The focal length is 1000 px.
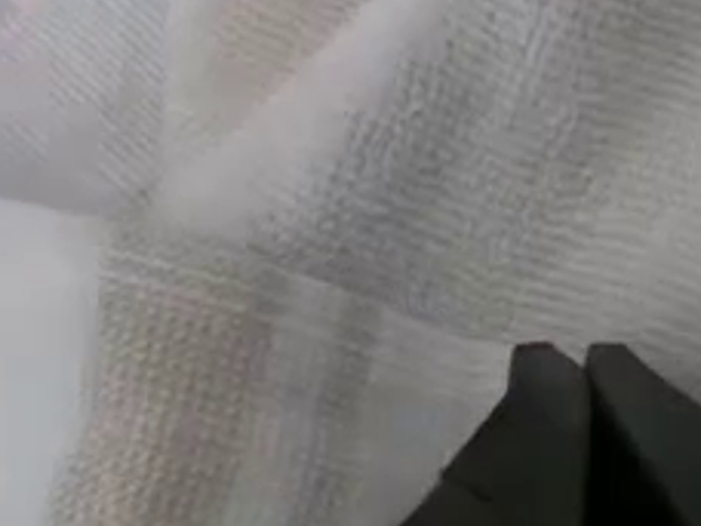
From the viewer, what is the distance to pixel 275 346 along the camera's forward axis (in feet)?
0.42

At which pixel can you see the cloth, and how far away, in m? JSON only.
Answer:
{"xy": [570, 223], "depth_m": 0.120}

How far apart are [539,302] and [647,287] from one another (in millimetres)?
13

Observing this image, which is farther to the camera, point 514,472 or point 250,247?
point 250,247

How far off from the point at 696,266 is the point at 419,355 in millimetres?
36

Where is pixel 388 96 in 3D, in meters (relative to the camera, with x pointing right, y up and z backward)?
(0.005, 0.021, -0.124)

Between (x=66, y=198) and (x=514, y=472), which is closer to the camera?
(x=514, y=472)

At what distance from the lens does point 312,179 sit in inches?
4.98

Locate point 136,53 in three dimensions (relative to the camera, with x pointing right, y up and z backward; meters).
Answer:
(-0.031, 0.031, -0.151)

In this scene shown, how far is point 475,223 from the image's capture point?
12.3cm

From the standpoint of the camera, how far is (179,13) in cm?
14.9

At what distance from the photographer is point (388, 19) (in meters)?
0.13

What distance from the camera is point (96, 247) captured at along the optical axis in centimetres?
14.0

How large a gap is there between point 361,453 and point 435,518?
0.196 ft

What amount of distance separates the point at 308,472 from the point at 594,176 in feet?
0.17

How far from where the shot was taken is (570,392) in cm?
8.9

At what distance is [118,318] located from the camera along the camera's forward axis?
134 millimetres
